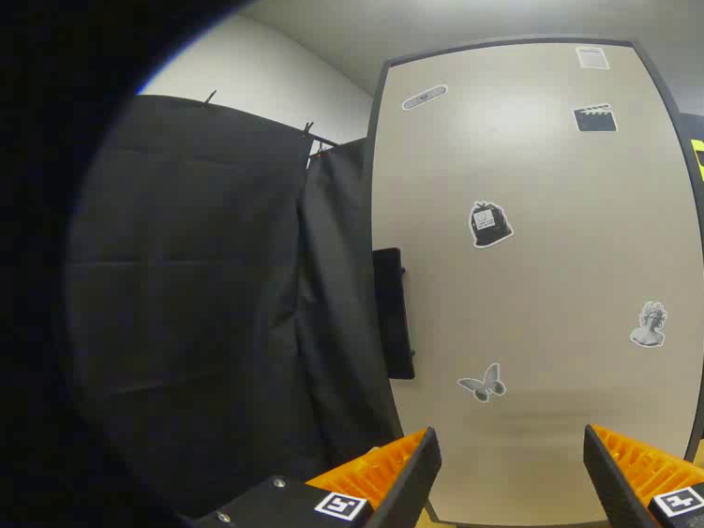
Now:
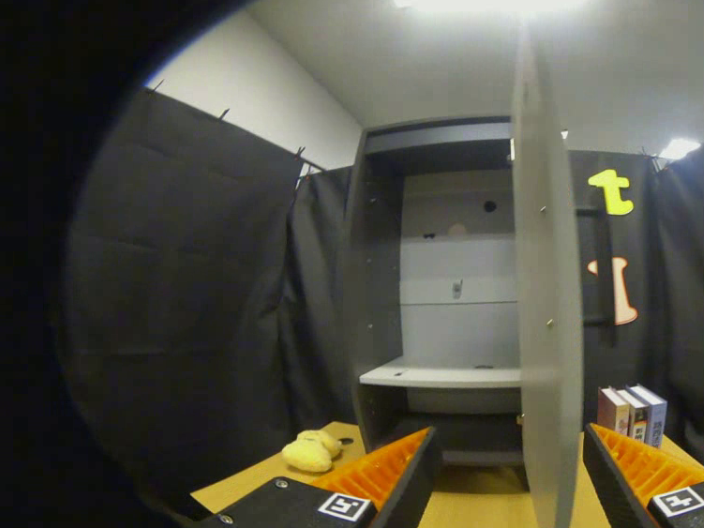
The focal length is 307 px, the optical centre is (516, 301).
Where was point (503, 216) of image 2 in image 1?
hidden
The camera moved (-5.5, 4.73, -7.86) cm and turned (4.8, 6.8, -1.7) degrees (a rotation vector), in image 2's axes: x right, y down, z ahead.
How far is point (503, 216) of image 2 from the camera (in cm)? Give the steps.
In image 1: hidden, so can't triangulate
Depth ~ 82.0 cm
